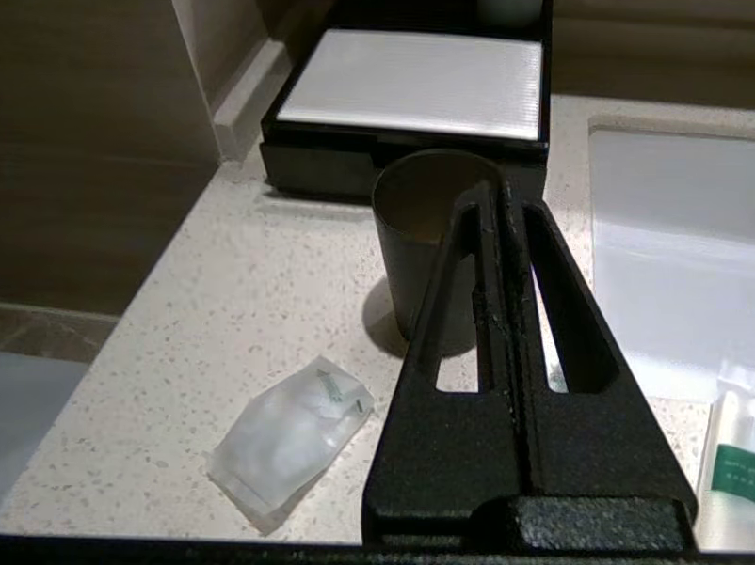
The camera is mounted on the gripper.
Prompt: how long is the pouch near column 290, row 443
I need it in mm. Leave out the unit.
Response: 89

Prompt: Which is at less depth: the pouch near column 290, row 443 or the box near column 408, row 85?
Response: pouch

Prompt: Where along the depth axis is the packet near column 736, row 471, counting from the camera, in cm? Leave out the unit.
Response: 31.5

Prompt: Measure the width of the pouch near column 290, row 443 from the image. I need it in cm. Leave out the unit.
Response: 5.7

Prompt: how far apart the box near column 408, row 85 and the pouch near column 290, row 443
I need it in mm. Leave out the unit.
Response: 283

